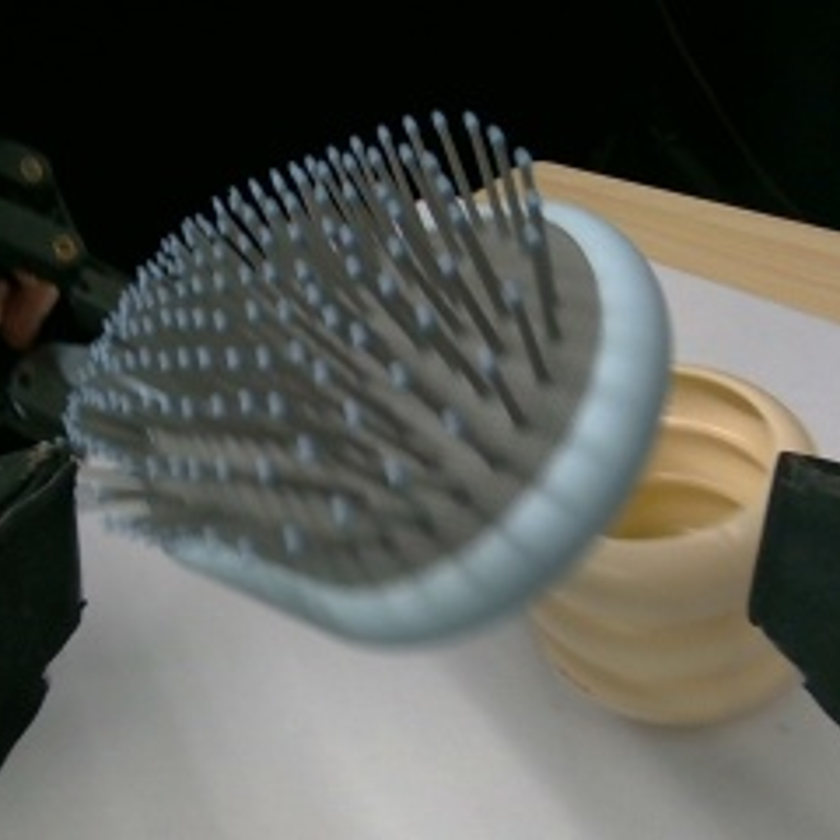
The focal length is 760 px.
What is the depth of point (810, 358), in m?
0.377
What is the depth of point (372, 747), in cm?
31.2
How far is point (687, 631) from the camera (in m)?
0.232
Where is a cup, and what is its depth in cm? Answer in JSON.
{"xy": [663, 579], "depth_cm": 21.7}
